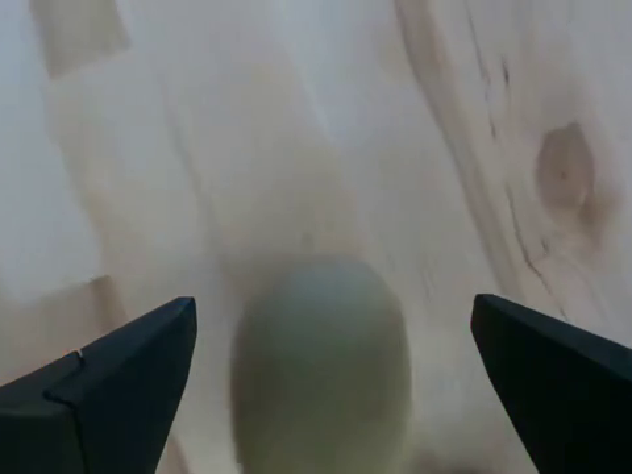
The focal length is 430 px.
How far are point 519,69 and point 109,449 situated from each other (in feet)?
0.46

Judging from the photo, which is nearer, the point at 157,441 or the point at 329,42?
the point at 157,441

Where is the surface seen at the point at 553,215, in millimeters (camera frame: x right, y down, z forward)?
(73, -7, 133)

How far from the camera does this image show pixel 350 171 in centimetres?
13.8

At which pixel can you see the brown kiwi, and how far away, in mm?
(323, 357), 146 mm

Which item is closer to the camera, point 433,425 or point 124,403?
point 124,403

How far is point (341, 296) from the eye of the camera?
0.14m

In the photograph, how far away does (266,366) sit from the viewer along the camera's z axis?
14.8 centimetres

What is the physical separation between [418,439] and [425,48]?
12.7 centimetres

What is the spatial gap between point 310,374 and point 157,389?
73 millimetres

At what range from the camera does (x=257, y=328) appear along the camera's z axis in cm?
14.7

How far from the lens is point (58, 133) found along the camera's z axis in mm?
146

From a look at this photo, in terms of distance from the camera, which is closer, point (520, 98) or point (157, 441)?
point (157, 441)

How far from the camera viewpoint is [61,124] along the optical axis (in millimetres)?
145

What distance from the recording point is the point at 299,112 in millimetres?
137

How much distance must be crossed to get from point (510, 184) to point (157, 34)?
123 mm

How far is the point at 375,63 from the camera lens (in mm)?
133

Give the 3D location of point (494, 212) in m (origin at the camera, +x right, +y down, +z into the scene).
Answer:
(0.055, -0.008, 0.135)
